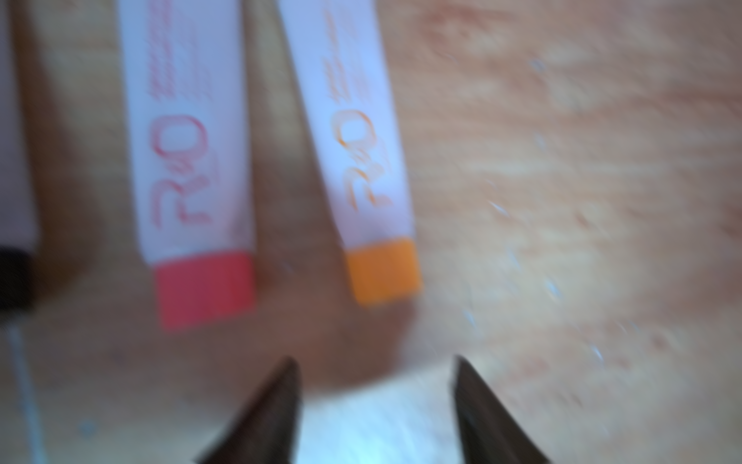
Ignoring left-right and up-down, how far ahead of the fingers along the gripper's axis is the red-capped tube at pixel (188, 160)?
Approx. 2.2 centimetres

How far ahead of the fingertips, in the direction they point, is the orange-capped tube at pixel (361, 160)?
Approx. 3.6 centimetres

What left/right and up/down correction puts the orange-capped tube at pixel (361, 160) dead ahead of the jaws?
Left 0.4 centimetres, up 6.5 centimetres

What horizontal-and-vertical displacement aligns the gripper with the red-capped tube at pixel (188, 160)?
Left 6.0 centimetres, up 6.8 centimetres

